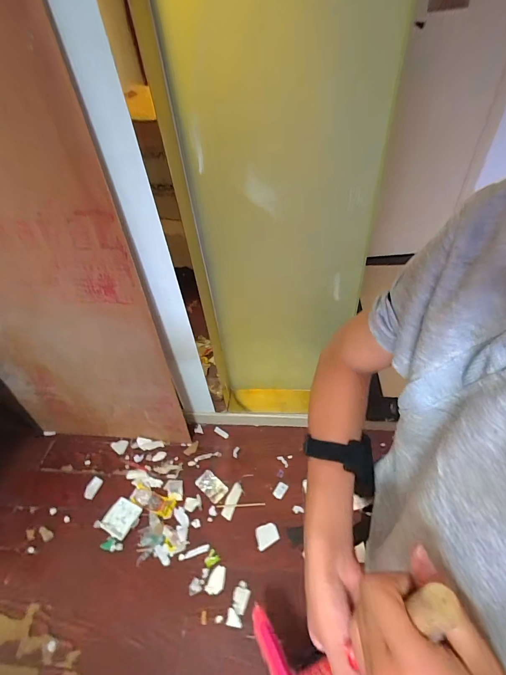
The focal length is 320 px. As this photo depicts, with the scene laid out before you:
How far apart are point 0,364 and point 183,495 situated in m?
0.91

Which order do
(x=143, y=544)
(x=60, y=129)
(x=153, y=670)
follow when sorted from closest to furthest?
1. (x=60, y=129)
2. (x=153, y=670)
3. (x=143, y=544)

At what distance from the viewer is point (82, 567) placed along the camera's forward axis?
3.890 feet

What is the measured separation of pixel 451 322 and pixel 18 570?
164.5 centimetres

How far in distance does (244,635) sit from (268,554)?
0.756 feet

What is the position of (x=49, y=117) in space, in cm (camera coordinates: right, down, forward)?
(-43.1, -46.6, 68.9)

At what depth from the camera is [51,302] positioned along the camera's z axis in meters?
1.07

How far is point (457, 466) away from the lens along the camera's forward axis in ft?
0.76

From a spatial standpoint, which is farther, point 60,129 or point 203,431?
point 203,431

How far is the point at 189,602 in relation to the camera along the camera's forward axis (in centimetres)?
108.9

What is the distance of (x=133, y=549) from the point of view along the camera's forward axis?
47.44 inches

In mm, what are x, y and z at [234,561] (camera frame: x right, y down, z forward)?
(-65, 803, 1165)

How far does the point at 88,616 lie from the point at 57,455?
685 millimetres

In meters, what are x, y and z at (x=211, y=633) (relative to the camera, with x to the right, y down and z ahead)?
(-0.132, 0.947, 1.039)

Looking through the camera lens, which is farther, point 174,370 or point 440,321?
point 174,370

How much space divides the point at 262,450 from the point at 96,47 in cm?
139.3

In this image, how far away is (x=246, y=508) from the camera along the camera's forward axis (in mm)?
1279

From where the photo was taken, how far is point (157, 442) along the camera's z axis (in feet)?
4.95

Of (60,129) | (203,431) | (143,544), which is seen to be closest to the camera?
(60,129)

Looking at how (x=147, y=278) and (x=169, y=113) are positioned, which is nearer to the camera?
(x=169, y=113)

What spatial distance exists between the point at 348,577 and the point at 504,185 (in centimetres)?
37.1

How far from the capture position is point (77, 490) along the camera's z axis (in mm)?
1386

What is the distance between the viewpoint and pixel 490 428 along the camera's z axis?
20.4 cm
